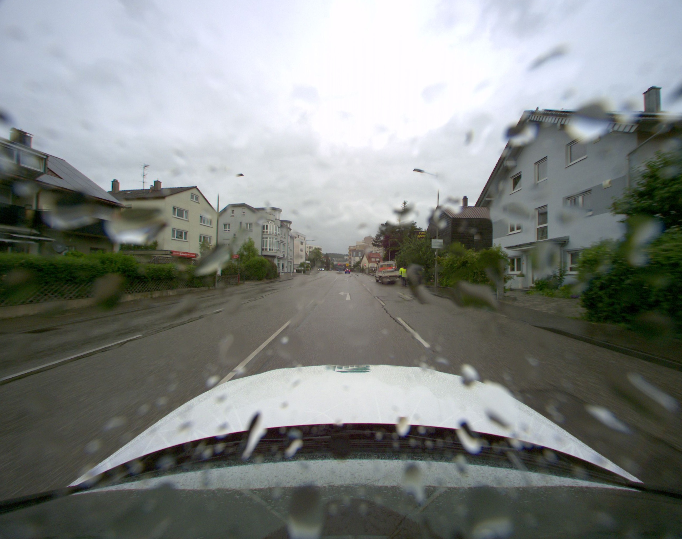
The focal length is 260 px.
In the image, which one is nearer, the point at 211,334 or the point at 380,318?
the point at 211,334

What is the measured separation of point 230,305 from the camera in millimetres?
11023

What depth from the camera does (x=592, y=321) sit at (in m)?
6.61

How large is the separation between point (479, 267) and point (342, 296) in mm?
7214

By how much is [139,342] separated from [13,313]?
6.10 m

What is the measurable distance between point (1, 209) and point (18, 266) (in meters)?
12.7

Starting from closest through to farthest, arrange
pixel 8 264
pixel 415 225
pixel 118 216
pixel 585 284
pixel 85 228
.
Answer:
pixel 585 284 → pixel 8 264 → pixel 85 228 → pixel 118 216 → pixel 415 225

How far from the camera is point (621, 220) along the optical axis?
6.84 m

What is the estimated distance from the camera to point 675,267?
184 inches

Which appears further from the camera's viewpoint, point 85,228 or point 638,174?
point 85,228

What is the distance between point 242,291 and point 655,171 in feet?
62.9

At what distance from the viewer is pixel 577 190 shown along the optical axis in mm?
13100

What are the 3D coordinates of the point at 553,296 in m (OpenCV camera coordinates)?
(9.68, 1.31, 11.88)

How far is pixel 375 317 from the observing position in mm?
8132

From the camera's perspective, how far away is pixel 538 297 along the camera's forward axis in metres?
12.0

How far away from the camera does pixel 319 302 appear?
11.8 meters

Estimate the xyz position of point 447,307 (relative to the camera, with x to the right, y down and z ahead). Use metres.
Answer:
(3.99, 1.50, 9.99)

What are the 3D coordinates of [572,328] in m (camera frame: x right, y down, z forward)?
(5.13, 1.36, 5.78)

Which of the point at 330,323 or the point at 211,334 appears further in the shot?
the point at 330,323

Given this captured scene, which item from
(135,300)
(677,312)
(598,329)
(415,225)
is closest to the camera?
(677,312)

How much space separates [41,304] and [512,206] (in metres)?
24.7

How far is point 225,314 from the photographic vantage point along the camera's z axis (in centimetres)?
870

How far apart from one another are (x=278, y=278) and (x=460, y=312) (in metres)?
32.0
